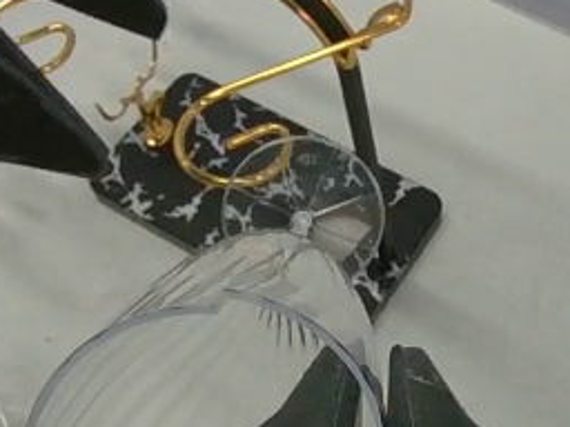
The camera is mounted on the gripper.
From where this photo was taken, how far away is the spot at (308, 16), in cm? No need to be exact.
Approximately 47cm.

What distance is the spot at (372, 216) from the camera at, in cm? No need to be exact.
69cm, roughly.

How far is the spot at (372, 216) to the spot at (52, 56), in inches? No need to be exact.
Straight line: 14in.

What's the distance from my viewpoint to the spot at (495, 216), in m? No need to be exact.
Looks like 0.69m.

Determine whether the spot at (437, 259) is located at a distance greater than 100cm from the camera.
no

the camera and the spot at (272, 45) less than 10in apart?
no

